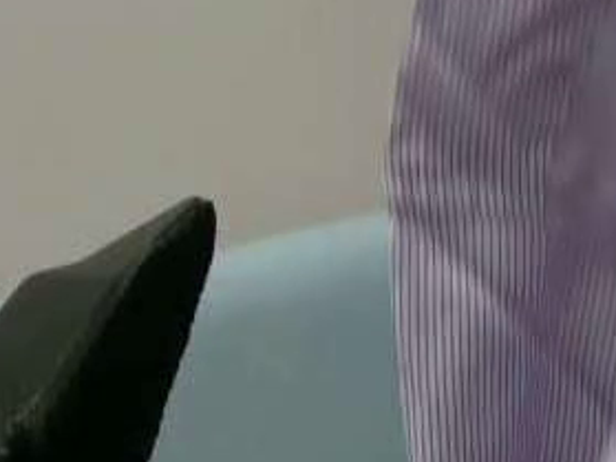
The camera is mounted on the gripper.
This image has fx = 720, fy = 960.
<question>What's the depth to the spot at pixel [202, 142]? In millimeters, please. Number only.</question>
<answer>735</answer>
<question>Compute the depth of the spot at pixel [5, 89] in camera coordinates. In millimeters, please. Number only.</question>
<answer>780</answer>
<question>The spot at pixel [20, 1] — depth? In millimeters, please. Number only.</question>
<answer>770</answer>
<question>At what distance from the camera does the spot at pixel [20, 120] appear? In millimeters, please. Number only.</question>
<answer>778</answer>
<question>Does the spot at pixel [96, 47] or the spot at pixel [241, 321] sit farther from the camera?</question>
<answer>spot at pixel [96, 47]</answer>
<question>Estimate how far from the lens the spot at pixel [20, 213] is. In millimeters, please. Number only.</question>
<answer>784</answer>
